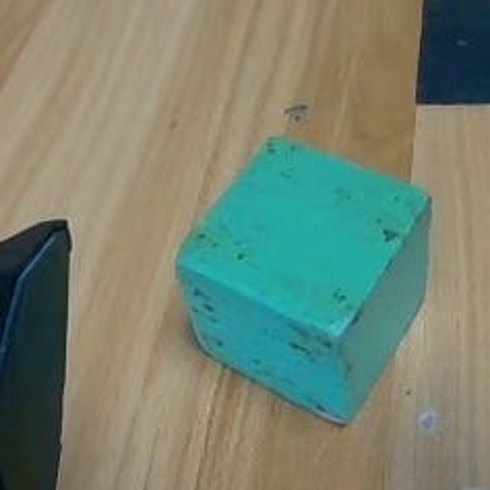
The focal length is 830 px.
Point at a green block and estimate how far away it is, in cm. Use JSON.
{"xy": [309, 276], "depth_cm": 17.1}
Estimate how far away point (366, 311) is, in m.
0.169
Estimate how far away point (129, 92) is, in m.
0.273
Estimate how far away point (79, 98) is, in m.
0.275
